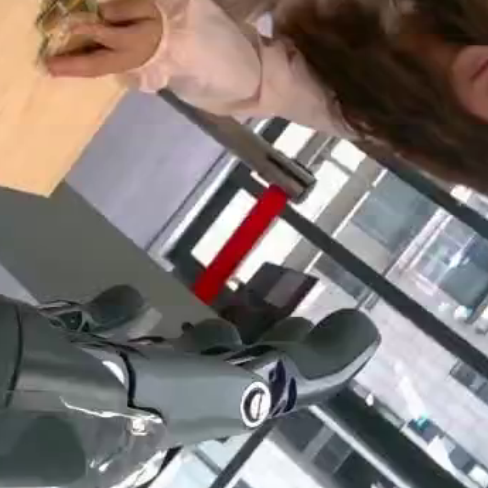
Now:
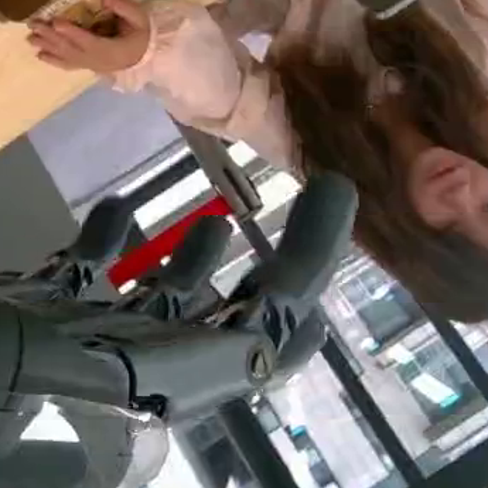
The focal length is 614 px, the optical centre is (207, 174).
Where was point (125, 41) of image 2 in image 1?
[139, 30]
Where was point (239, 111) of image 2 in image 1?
[266, 83]
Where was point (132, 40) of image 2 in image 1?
[145, 27]
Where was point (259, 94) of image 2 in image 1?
[279, 61]
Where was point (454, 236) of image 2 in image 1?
out of view
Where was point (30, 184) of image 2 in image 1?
[90, 235]
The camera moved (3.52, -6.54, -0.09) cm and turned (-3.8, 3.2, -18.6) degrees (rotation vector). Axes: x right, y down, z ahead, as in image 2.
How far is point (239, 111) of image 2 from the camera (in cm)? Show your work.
Match in image 1: (266, 83)
Lens distortion: small
Without the rotation = (266, 83) rotated by (3.8, -3.2, 18.6) degrees = (265, 61)
Disparity in y = 61 - 111 = -50 px
Pixels from centre = 61 - 174 = -113 px
Depth = (focal length · move down - pixels from centre · move ahead) / disparity = (614 · (-6.54) - (-113) · (-0.09)) / (-50) = (-4015.56 - 10.17) / (-50) = -4025.73 / (-50) = 80.5 cm
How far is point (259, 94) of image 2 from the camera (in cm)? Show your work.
Match in image 1: (279, 61)
Lens distortion: small
Without the rotation = (279, 61) rotated by (3.8, -3.2, 18.6) degrees = (285, 44)
Disparity in y = 44 - 94 = -50 px
Pixels from centre = 44 - 174 = -130 px
Depth = (focal length · move down - pixels from centre · move ahead) / disparity = (614 · (-6.54) - (-130) · (-0.09)) / (-50) = (-4015.56 - 11.7) / (-50) = -4027.26 / (-50) = 80.5 cm
